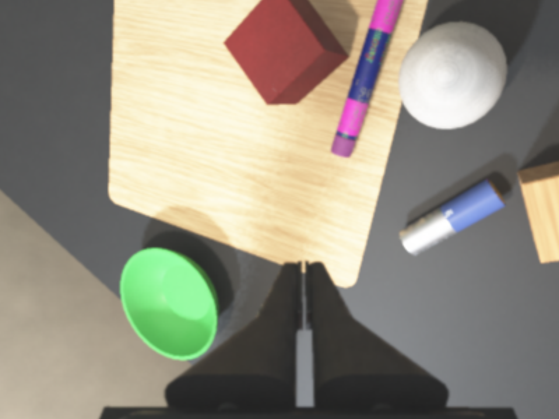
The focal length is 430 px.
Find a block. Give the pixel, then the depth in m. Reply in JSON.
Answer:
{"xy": [284, 46], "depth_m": 0.276}

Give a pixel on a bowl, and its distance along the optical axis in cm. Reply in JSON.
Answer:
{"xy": [169, 303], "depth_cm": 44.6}

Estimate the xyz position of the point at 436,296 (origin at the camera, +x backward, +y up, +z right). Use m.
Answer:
(-0.325, -0.067, 0.122)

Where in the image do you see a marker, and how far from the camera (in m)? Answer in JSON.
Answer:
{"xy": [373, 52], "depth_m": 0.288}

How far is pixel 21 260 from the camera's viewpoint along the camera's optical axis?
68.8 centimetres

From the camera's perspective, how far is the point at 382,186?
324mm

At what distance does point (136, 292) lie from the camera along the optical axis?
0.438 metres

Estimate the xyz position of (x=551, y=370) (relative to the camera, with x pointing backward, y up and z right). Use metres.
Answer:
(-0.301, -0.116, 0.196)

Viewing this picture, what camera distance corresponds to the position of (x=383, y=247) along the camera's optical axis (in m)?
0.335

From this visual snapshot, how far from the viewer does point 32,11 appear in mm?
438

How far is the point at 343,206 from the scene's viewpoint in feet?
1.119

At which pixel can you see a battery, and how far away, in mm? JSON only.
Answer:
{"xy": [452, 217], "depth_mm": 287}

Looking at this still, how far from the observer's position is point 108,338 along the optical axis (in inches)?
25.52

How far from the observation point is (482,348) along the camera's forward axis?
0.319 meters

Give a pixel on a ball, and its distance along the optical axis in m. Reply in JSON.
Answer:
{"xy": [452, 74], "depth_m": 0.231}
